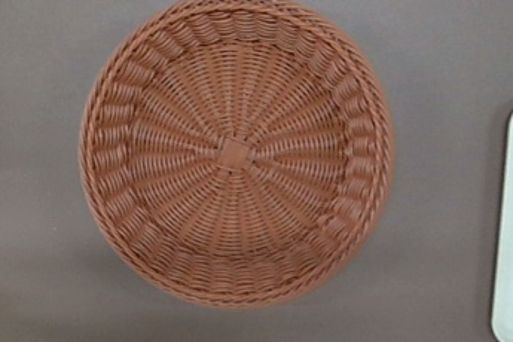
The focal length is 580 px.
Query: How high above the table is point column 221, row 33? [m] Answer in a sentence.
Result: Its height is 0.030 m.
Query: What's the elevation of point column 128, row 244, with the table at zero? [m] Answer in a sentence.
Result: It's 0.047 m up.
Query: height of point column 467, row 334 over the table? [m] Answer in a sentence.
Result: Its height is 0.000 m.
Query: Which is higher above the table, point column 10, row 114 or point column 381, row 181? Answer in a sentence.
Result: It's point column 381, row 181.
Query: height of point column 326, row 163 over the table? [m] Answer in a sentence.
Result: Its height is 0.015 m.
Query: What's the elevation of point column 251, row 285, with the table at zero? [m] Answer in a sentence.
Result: It's 0.042 m up.
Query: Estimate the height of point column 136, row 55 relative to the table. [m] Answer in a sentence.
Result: Its height is 0.050 m.
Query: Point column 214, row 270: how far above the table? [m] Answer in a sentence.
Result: Its height is 0.030 m.
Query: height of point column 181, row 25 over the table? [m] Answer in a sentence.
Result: Its height is 0.049 m.
